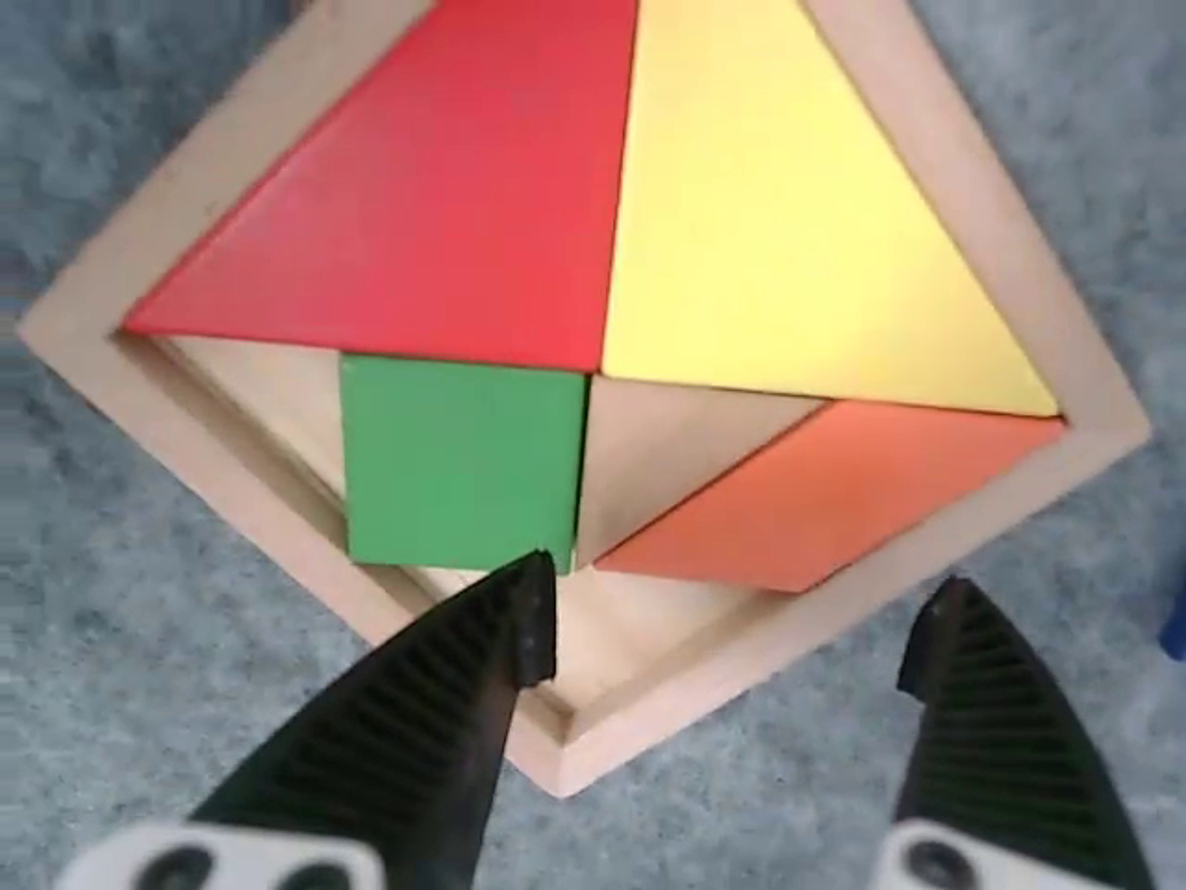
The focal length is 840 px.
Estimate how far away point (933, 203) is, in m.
0.12
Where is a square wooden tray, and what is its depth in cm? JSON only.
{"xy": [73, 329], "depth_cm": 12.8}
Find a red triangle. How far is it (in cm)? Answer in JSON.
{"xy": [462, 188], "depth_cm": 12.0}
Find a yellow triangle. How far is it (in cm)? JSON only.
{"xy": [779, 240], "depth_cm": 12.3}
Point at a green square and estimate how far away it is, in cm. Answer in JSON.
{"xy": [462, 464], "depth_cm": 13.8}
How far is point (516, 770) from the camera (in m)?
0.17
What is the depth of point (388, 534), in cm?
14.2
